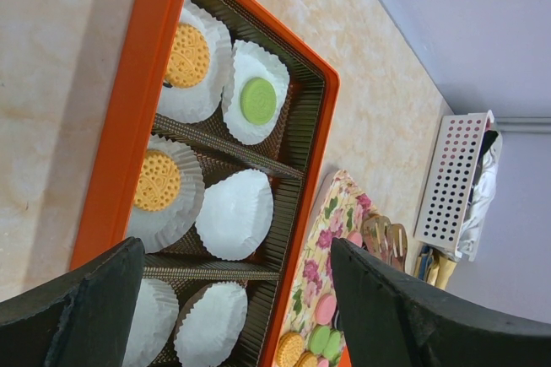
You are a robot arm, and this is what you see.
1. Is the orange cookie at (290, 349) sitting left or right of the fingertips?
right
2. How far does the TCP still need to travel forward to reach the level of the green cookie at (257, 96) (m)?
0.22
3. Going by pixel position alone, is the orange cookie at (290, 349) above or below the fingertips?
below
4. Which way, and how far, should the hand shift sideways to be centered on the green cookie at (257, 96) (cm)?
2 right
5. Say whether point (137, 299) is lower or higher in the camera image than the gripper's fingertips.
lower
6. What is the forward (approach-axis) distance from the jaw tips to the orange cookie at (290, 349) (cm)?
7
